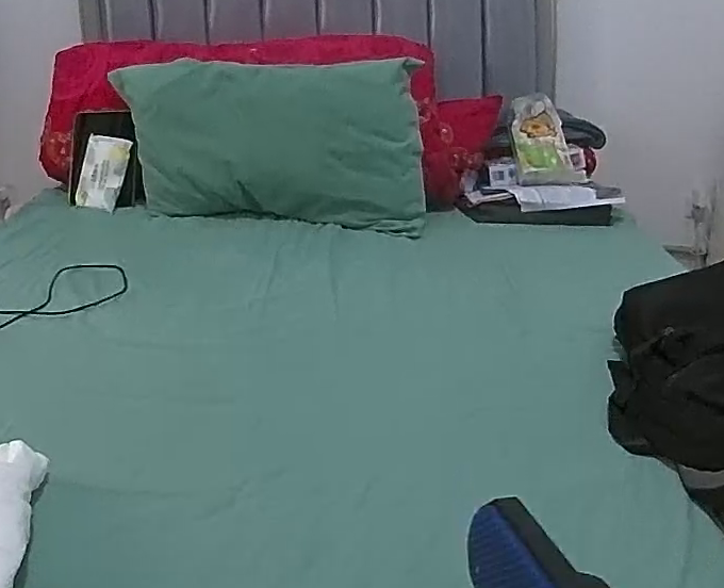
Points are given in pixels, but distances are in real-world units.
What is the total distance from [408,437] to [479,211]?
33.57 inches

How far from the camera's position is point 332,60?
1532 mm

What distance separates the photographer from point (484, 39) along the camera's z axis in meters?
1.89

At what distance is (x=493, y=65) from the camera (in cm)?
192.5

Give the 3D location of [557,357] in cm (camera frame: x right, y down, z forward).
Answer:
(26.6, 8.1, 85.6)

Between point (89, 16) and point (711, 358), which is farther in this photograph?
point (89, 16)

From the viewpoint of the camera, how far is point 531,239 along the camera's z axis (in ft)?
4.33

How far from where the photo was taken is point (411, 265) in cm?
115.2

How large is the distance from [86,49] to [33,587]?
1.52 metres

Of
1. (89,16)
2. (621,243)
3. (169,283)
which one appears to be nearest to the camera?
(169,283)

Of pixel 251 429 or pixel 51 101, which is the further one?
pixel 51 101

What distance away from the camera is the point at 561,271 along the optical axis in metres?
1.16

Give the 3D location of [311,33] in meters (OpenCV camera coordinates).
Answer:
(-0.123, -0.788, 1.885)

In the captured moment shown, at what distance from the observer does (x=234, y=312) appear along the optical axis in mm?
948

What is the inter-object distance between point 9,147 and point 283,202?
4.081 ft

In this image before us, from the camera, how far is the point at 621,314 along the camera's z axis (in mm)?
844

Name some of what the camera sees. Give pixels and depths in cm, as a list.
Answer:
- green bed (286, 443): 65.6 cm

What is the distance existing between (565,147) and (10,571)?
1442 mm
